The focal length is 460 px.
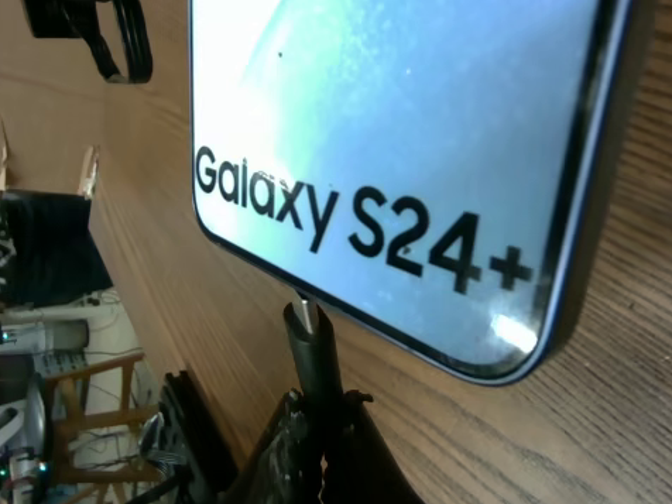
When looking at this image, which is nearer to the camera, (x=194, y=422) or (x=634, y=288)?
(x=634, y=288)

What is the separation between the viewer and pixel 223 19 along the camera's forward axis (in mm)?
77

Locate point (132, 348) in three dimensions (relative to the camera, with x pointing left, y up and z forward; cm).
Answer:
(135.8, -63.8, 303.5)

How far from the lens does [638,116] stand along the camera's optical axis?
151 millimetres

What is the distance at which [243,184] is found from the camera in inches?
3.10

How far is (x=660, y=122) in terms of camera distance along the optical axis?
0.481 feet

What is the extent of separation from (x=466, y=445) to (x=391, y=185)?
0.588 ft

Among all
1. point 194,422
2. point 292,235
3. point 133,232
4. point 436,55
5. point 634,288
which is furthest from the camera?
point 133,232

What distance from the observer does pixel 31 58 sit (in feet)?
1.876

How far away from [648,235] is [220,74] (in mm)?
143

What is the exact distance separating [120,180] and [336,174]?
1.999 ft

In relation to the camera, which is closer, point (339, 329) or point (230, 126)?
point (230, 126)

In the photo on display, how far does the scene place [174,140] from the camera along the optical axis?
1.499 feet

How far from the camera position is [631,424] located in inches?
5.99

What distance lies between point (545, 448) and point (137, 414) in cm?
230.6

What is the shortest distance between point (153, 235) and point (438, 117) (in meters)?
0.494

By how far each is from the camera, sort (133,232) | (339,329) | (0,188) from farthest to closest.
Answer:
(0,188)
(133,232)
(339,329)

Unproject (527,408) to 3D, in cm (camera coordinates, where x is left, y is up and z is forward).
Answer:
(-7.5, -6.1, 17.9)

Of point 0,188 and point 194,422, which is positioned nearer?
point 194,422

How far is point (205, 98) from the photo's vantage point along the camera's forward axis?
0.085 metres

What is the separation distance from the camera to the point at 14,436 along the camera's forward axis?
1626 millimetres

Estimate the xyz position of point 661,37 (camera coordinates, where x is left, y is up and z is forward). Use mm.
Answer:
(-105, 69, 146)

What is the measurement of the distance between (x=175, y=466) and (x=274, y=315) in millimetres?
157
